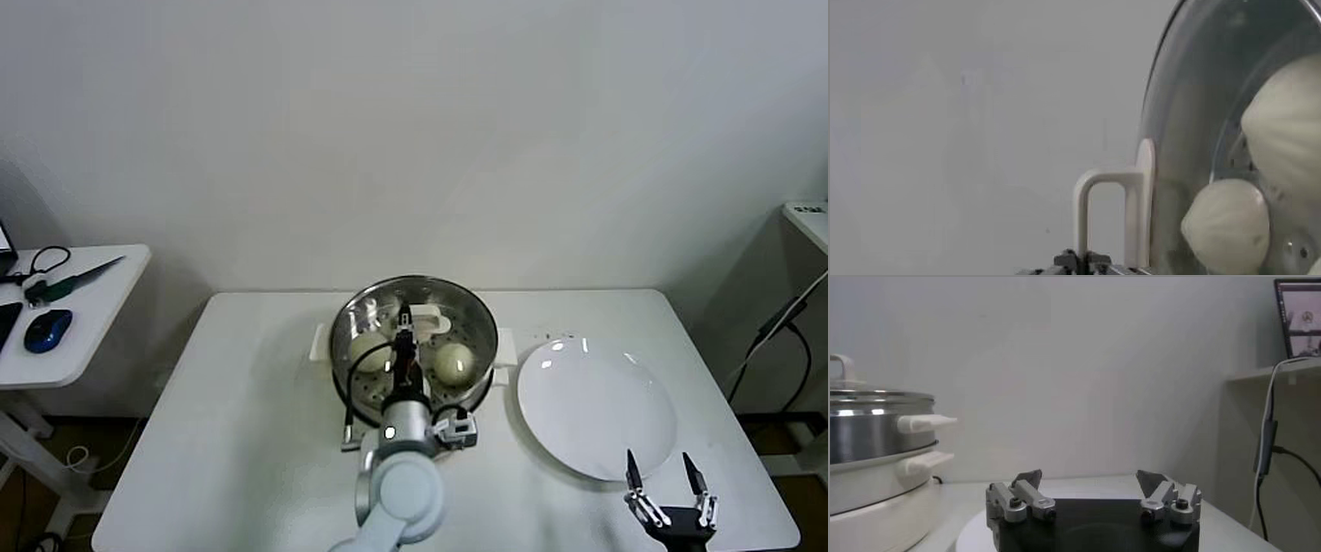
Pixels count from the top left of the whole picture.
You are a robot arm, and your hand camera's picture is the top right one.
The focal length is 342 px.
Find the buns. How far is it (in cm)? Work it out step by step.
Pixel: (1226, 226)
Endpoints: (1181, 228), (1269, 228)
Apparent size = 1269 - 1181 = 88 px
True size ≈ 6.6 cm
Distance = focal length · true size / apparent size = 342 · 6.6 / 88 = 25.6 cm
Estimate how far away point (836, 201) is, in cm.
51.9
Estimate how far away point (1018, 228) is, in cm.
52.6
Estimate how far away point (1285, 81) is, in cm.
20.1
